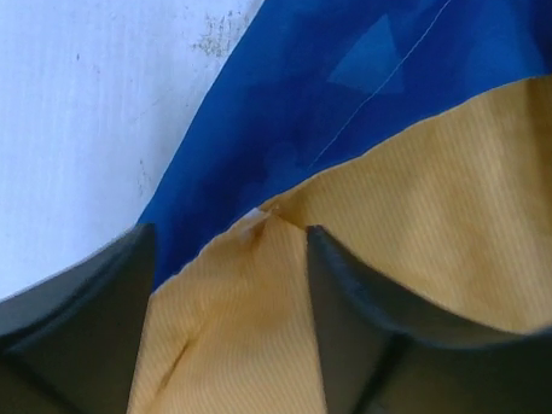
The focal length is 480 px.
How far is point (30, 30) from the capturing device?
18.0 cm

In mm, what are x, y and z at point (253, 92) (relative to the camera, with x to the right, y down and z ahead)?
(-8, -43, 174)

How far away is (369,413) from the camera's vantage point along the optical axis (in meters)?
0.08

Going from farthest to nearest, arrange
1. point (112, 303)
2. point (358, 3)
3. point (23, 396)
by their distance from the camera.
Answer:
point (358, 3) > point (112, 303) > point (23, 396)

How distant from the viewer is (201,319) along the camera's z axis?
0.20 meters

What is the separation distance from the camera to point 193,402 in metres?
0.20

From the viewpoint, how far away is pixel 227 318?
0.20 metres

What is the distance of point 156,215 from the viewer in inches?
7.33

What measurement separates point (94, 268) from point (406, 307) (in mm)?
65

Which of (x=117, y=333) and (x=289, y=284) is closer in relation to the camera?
(x=117, y=333)

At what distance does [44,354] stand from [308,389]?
0.467ft

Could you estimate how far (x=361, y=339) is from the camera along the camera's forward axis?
0.08 meters

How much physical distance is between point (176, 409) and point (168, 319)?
1.64 inches

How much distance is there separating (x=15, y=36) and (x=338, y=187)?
143 mm

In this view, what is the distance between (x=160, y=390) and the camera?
207 mm

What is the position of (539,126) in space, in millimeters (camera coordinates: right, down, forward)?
(93, -29, 171)

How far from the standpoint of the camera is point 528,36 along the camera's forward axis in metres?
0.16

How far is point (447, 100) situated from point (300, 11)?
0.203 feet

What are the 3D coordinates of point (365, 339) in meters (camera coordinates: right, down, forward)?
(0.015, 0.022, 0.081)

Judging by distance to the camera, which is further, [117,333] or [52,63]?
[52,63]

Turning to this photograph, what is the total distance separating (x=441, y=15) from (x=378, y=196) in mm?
68

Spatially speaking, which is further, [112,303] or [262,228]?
[262,228]

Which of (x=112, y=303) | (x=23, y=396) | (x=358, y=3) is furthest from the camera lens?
(x=358, y=3)
